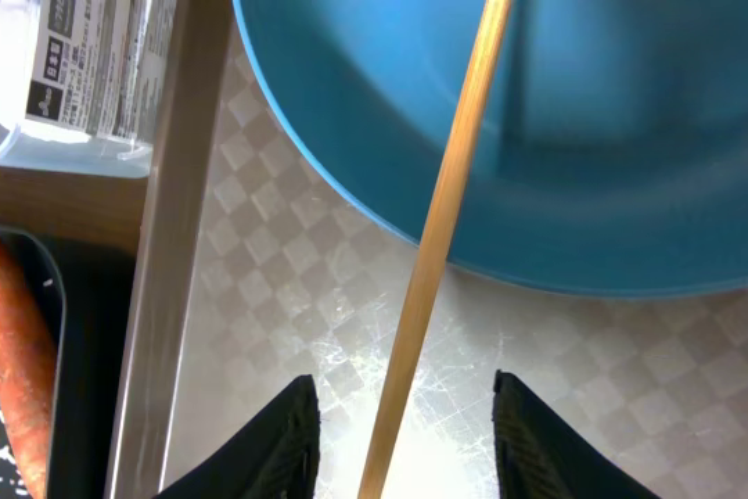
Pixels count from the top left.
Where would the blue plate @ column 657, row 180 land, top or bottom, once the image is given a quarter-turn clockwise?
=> bottom
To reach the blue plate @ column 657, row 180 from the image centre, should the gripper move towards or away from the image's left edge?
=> away from
